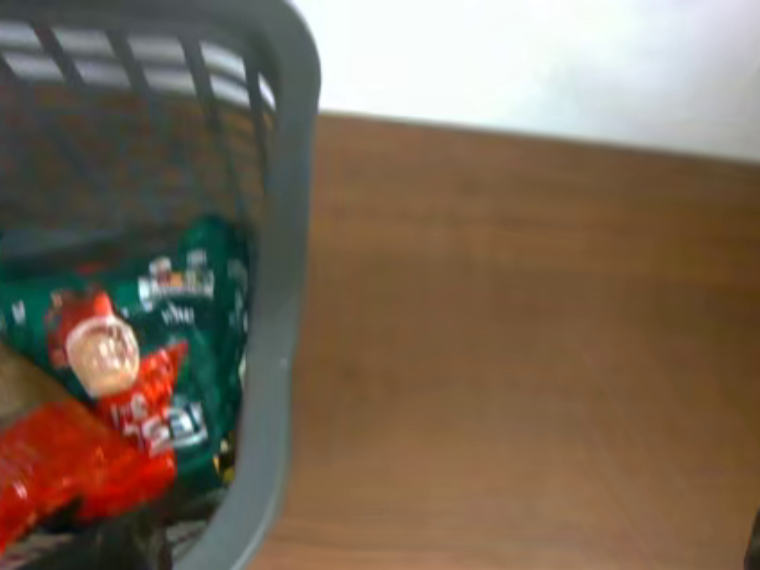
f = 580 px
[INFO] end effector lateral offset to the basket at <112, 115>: Left 22.0 centimetres.
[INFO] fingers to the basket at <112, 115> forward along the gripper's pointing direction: 30.9 centimetres.
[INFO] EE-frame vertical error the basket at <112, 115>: Up 3.8 centimetres.
